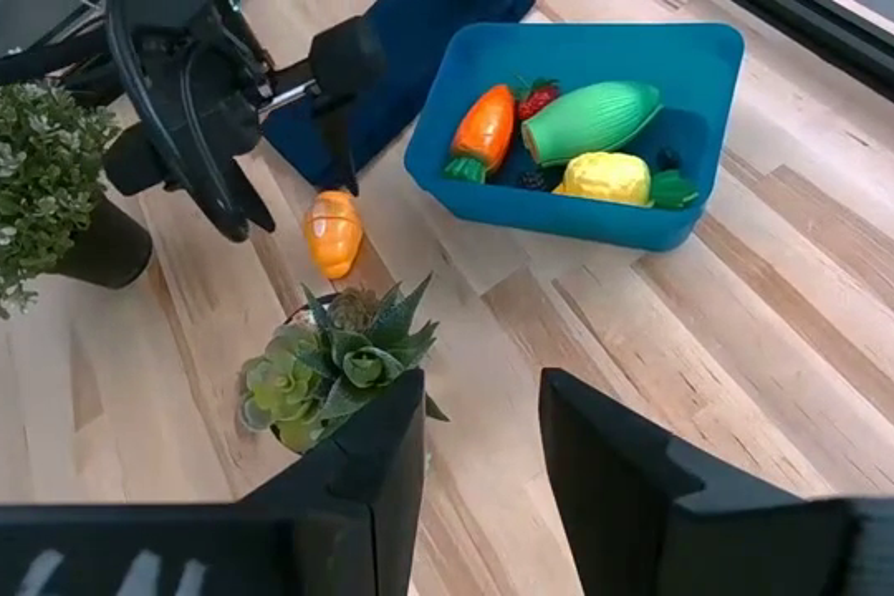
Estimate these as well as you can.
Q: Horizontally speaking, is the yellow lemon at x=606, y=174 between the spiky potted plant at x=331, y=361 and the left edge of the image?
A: no
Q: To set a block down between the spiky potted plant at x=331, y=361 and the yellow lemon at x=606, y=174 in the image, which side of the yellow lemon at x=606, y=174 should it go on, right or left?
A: left
